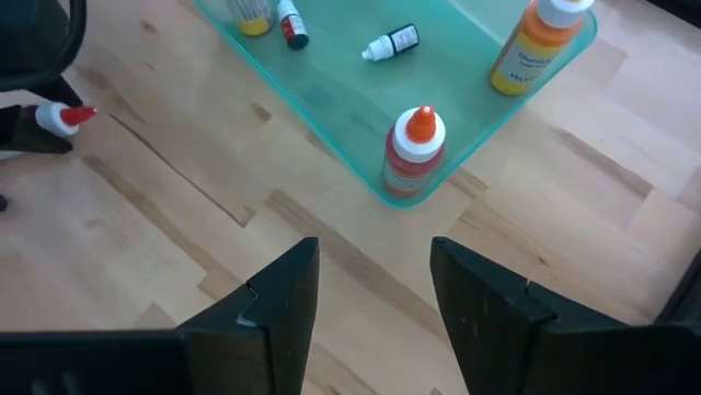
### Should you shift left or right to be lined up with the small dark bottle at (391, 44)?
right

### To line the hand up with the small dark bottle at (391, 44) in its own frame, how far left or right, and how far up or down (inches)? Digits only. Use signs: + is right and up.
(1.0, 2.7)

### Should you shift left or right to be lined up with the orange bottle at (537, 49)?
right

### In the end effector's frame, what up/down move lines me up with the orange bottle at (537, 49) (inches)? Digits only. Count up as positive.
2.5

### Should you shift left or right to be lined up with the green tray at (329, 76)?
left

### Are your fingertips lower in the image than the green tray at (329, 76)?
yes

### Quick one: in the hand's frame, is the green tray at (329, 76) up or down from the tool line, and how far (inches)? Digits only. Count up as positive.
1.8

